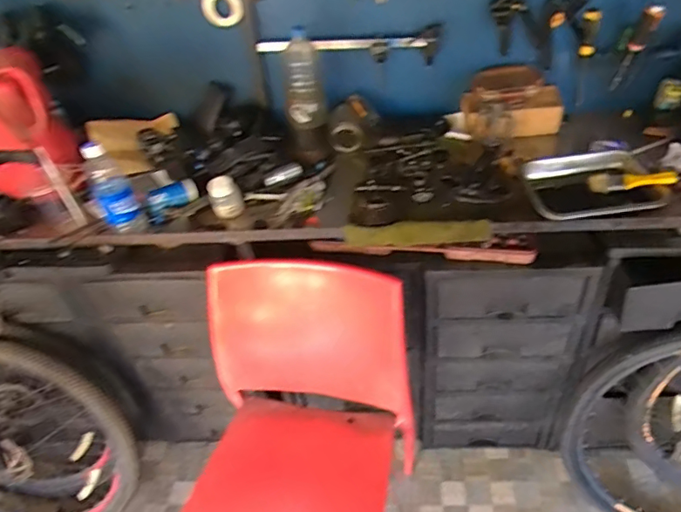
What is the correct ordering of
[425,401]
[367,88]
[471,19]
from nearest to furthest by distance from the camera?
[471,19]
[367,88]
[425,401]

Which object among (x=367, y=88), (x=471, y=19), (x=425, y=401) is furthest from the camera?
(x=425, y=401)

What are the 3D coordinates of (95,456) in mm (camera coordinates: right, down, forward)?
(-672, 551, 1454)

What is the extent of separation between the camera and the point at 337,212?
1.070 metres

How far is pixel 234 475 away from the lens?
43.94 inches

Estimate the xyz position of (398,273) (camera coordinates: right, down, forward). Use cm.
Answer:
(12.7, 3.7, 110.2)

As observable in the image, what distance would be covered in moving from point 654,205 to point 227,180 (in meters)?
0.823

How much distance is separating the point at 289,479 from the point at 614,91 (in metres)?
1.162

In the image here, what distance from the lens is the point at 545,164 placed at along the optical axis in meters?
1.041

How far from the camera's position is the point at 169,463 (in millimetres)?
1614

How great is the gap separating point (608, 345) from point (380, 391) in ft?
1.820

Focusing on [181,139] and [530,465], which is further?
[530,465]

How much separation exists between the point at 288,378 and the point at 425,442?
21.73 inches

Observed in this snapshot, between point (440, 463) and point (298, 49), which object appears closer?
point (298, 49)

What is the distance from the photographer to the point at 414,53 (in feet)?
3.681

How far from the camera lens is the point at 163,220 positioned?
108.6cm

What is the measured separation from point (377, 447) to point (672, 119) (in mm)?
1007

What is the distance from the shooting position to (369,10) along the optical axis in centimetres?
109.6

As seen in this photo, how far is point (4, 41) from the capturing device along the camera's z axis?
3.630 ft

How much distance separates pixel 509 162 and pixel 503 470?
3.015 ft

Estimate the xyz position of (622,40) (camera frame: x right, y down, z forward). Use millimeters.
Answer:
(619, -473, 1067)

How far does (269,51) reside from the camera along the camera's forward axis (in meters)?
1.142

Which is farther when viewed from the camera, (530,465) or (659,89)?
(530,465)
